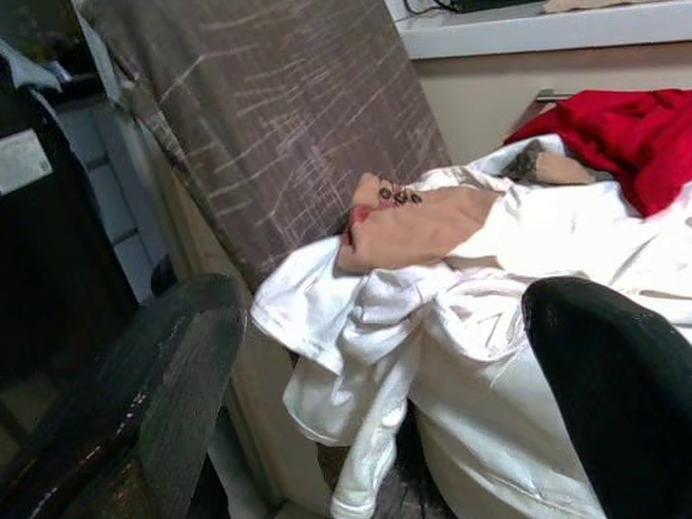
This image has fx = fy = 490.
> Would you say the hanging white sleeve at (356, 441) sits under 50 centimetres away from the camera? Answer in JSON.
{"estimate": true}
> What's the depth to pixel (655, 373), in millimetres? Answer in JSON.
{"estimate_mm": 65}
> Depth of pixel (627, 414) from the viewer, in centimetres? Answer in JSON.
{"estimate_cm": 7.0}
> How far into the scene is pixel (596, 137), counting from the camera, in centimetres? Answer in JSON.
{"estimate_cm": 42.1}
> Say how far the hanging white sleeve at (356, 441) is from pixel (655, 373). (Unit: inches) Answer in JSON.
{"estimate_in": 12.2}
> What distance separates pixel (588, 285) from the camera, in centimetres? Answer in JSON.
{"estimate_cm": 8.8}
